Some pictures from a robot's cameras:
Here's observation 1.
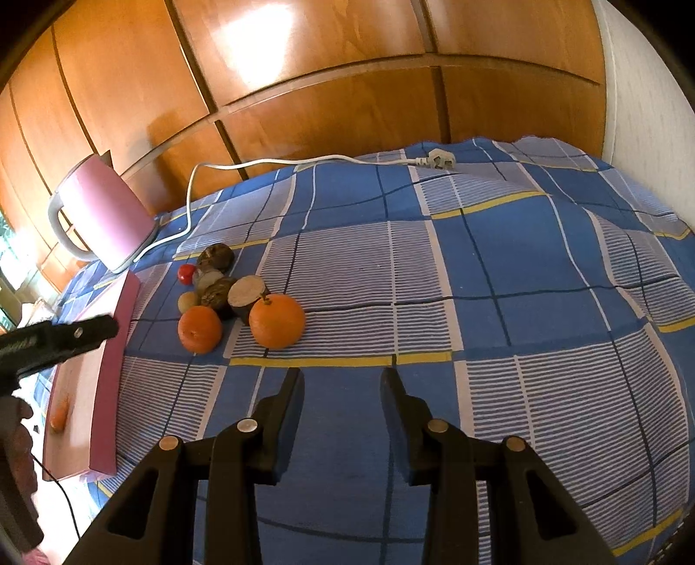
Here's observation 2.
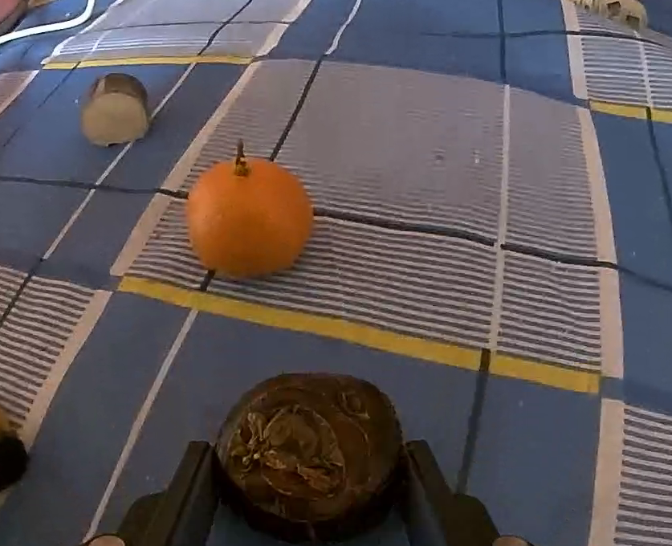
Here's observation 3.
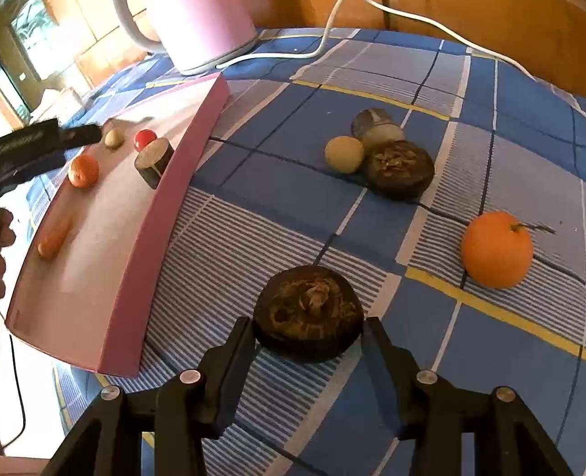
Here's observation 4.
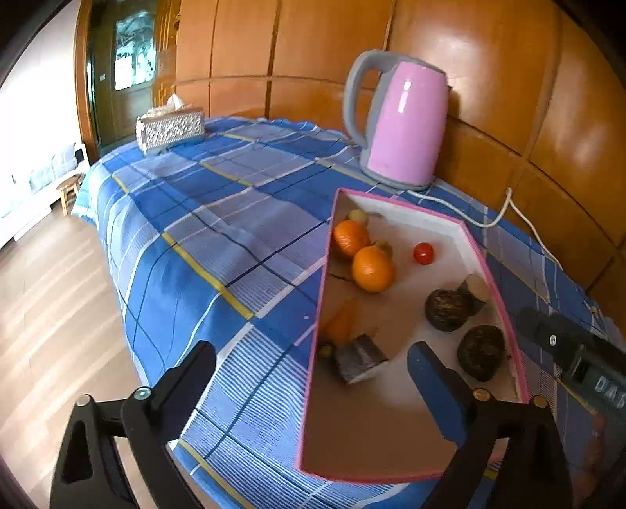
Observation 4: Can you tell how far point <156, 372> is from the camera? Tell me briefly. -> About 0.212m.
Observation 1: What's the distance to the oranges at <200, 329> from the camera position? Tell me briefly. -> Close to 0.188m.
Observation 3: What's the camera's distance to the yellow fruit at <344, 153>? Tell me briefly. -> 0.169m from the camera.
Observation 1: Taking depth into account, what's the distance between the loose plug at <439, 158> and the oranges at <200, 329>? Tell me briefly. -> Approximately 0.330m.
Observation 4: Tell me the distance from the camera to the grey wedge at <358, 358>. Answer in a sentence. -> I'd say 0.139m.
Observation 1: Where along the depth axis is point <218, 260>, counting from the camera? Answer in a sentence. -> The depth is 0.265m.
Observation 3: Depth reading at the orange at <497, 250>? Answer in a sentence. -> The camera is 0.104m from the orange at <497, 250>.
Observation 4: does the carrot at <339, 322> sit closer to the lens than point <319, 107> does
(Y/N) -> Y
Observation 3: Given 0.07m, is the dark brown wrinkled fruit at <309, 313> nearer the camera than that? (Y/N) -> N
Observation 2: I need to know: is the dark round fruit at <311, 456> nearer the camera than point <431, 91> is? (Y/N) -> Y
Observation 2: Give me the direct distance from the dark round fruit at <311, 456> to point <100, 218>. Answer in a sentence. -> It comes to 0.142m.
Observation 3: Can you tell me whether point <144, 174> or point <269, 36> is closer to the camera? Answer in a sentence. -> Point <144, 174> is closest.
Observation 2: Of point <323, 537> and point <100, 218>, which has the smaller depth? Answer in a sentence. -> Point <323, 537> is closest.
